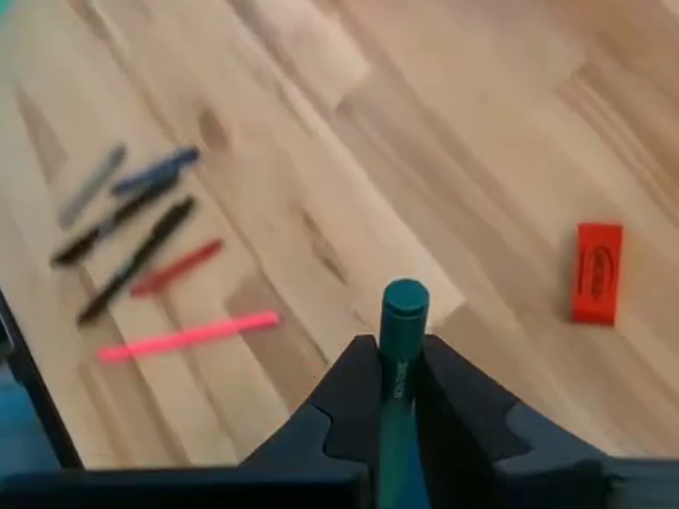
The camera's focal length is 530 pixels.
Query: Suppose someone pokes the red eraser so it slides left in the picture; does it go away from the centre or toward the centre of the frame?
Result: Toward the centre
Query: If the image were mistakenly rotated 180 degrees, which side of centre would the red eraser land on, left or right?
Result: Left
